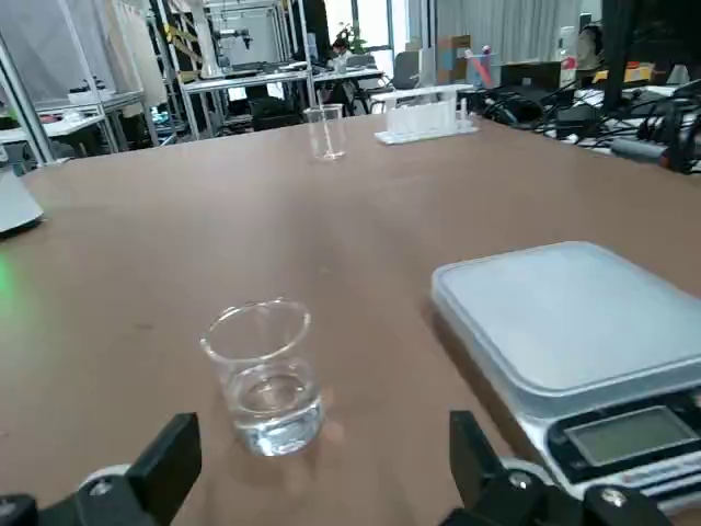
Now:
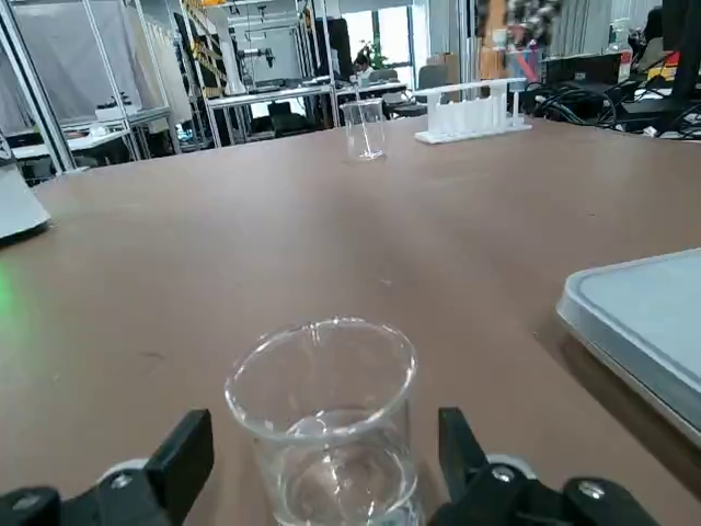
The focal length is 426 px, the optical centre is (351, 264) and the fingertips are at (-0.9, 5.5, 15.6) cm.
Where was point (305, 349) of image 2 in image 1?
[255, 318]
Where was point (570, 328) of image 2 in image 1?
[434, 307]
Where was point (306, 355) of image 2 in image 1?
[256, 322]
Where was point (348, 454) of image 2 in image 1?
[280, 386]
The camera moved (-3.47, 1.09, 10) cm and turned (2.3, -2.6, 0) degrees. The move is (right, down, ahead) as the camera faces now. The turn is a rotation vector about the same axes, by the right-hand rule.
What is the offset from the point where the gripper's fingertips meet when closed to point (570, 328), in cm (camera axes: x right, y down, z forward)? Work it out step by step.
Match in image 1: (434, 307)
Lens distortion: small
Corrected for the turn = (434, 307) rotated by (-2.3, 2.6, 0) degrees = (455, 325)
Disparity in x = 455 − 570 = -115 px
Pixels from centre = 455 − 351 = 104 px
Depth = (focal length × move right − pixels from centre × move ahead) / disparity = (426 × (-3.47) − 104 × 10) / (-115) = (-1478.22 − 1040) / (-115) = -2518.22 / (-115) = 21.9 cm
Right of the camera = (x − centre x) × depth / focal length = (570 − 351) × 21.9 / 426 = 11.3 cm
Down from the camera = (y − centre y) × depth / focal length = (328 − 264) × 21.9 / 426 = 3.3 cm
Offset = (right, down, depth) − fingertips = (11.3, 3.3, 21.9) − (-0.9, 5.5, 15.6) = (12.2, -2.2, 6.3) cm
Between the fingers? no
